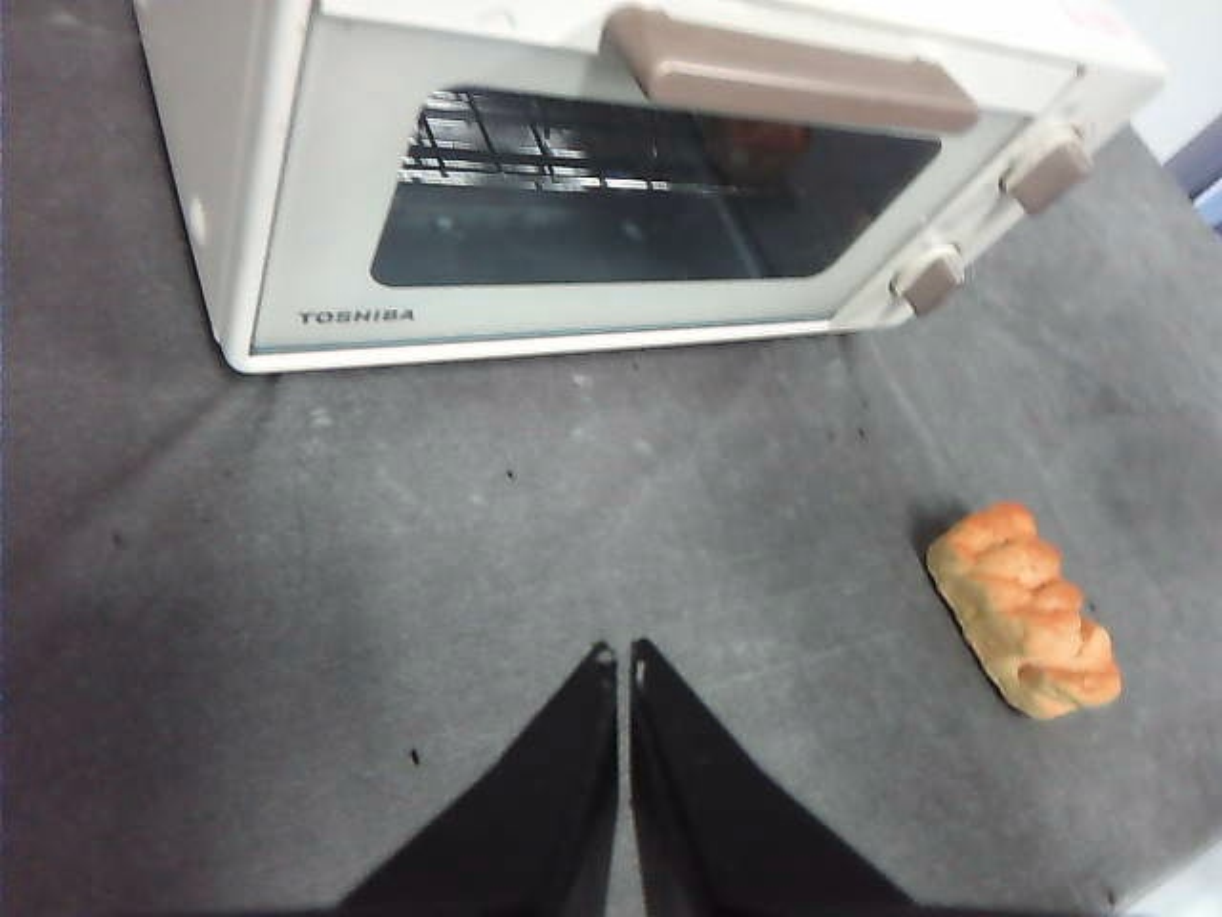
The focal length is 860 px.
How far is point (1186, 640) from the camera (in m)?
0.525
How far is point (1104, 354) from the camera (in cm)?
66.3
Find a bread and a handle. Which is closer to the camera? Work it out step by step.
Bread: pixel (1028, 610), depth ~ 41.1 cm
Handle: pixel (787, 73), depth ~ 24.1 cm
Compare the depths: 24.1 < 41.1
Closer: handle
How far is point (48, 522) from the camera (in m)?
0.284
